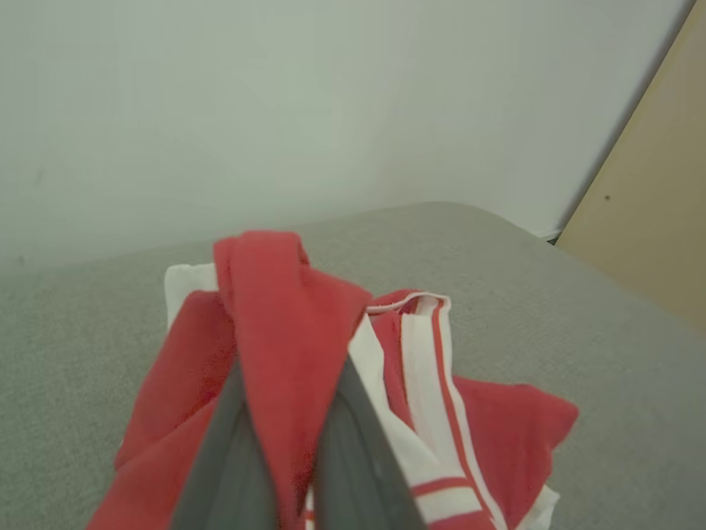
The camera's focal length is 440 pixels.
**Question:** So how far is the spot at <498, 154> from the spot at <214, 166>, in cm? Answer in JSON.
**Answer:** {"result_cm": 58}

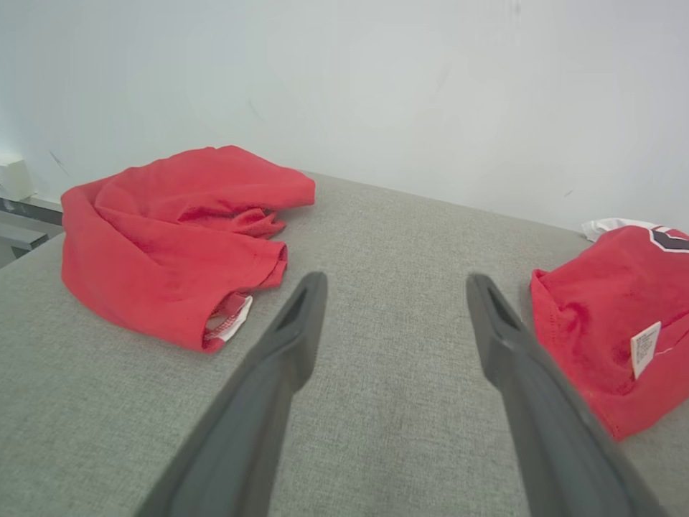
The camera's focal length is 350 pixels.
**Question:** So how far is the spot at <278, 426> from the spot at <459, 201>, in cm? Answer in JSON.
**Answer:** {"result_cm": 60}

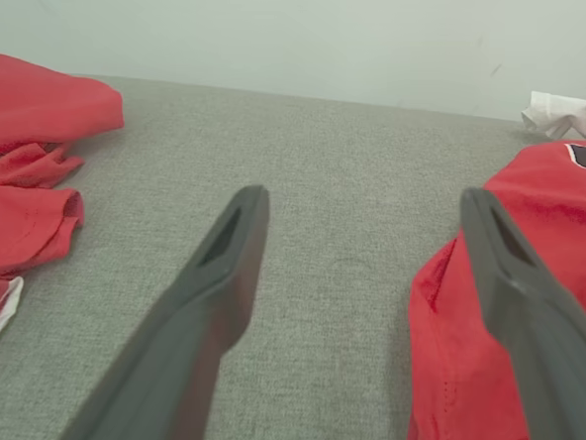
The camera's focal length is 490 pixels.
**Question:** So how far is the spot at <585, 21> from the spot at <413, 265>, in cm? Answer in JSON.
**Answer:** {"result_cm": 50}

